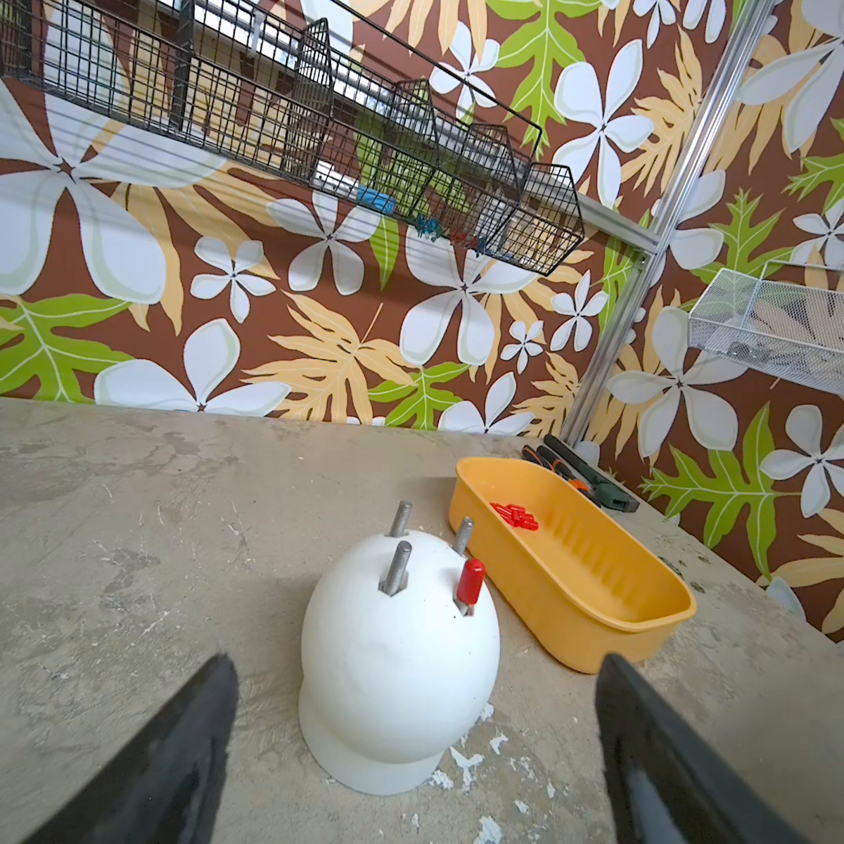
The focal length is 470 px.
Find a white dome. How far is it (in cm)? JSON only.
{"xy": [397, 657], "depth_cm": 23.3}
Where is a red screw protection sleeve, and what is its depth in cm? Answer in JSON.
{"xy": [472, 580], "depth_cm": 24.7}
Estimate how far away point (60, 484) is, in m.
0.394
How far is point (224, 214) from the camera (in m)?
0.542
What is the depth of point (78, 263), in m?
0.495
